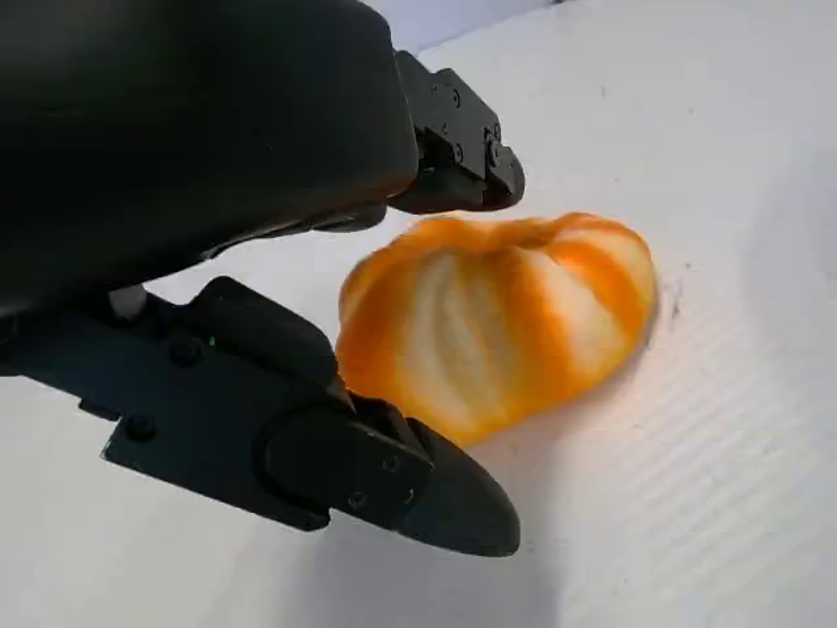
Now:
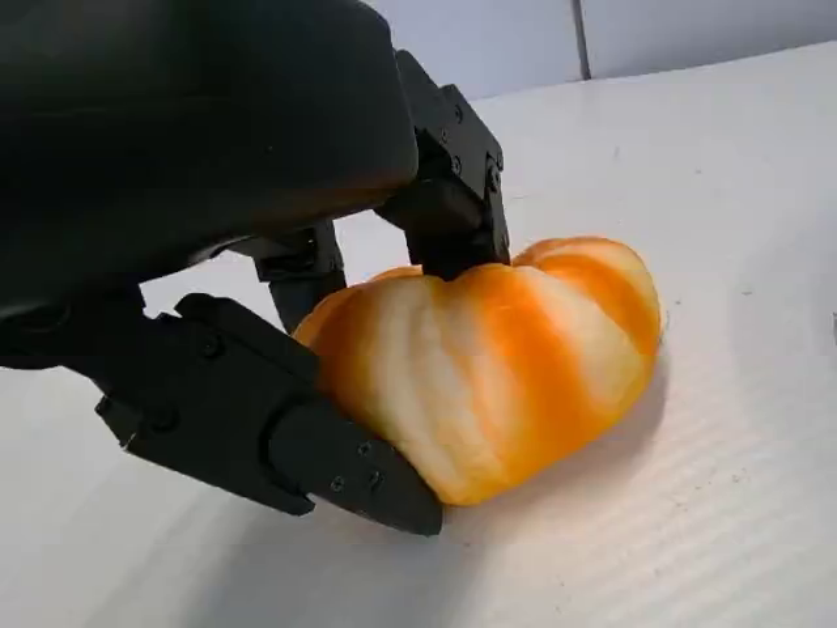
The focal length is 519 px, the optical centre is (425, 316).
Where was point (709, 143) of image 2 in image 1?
[696, 72]
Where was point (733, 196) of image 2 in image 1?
[726, 135]
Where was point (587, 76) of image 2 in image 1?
[559, 1]
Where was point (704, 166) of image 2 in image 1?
[694, 101]
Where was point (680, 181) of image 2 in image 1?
[671, 121]
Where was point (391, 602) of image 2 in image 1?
[462, 593]
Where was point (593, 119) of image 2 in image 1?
[572, 54]
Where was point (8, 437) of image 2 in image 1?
[66, 470]
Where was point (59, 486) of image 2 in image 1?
[129, 513]
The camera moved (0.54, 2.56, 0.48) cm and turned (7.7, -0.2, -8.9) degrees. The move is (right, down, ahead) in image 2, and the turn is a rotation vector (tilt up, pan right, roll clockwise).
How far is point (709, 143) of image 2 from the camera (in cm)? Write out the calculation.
Match in image 1: (696, 72)
Lens distortion: small
Corrected for the turn = (696, 72) rotated by (-7.7, 0.2, 8.9) degrees = (713, 194)
Shift in y = 194 - 143 = 51 px
Pixels from centre = 194 - 316 = -122 px
Depth = (focal length * move down - pixels from centre * move ahead) / shift = (519 * 2.56 - (-122) * 0.48) / 51 = (1328.64 - (-58.56)) / 51 = 1387.2 / 51 = 27.2 cm
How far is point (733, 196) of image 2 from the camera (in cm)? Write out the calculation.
Match in image 1: (726, 135)
Lens distortion: small
Corrected for the turn = (726, 135) rotated by (-7.7, 0.2, 8.9) degrees = (738, 256)
Shift in y = 256 - 196 = 60 px
Pixels from centre = 256 - 316 = -60 px
Depth = (focal length * move down - pixels from centre * move ahead) / shift = (519 * 2.56 - (-60) * 0.48) / 60 = (1328.64 - (-28.8)) / 60 = 1357.44 / 60 = 22.6 cm
